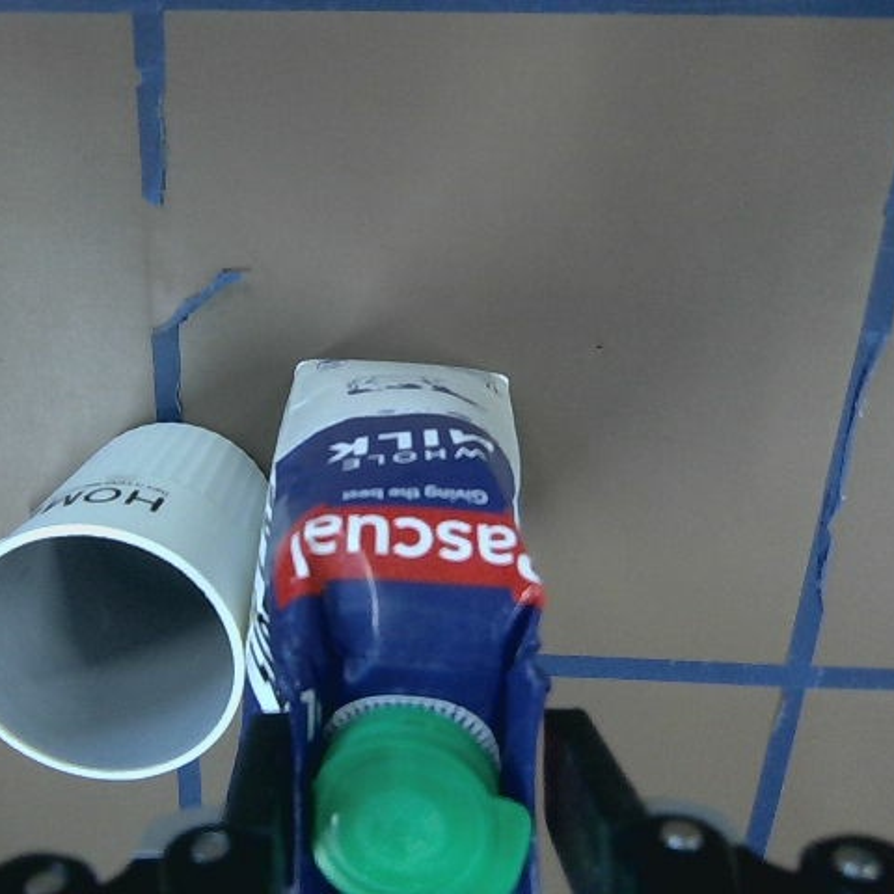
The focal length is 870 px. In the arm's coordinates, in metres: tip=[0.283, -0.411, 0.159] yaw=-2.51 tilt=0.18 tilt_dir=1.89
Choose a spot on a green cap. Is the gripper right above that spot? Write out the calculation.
Green cap: pixel (414, 818)
Where the gripper would land: (417, 758)
Gap right in the image ≈ 0.000 m
Gap up in the image ≈ 0.001 m
Image right, in the arm's axes = (cos(yaw), sin(yaw)) = (cos(-2.51), sin(-2.51)) = (-0.807, -0.590)
Image up, in the arm's axes = (-sin(yaw), cos(yaw)) = (0.590, -0.807)
Move = gap right · image right + gap up · image up = 0.000 · (-0.807, -0.590) + 0.001 · (0.590, -0.807) = (0.001, -0.001) m
Target = tip + move = (0.283, -0.411) + (0.001, -0.001) = (0.284, -0.412) m
Distance to move = √(0.001² + (-0.001)²) = 0.001 m
Lined up (within 0.02 m)? 0.001 < 0.02, so yes
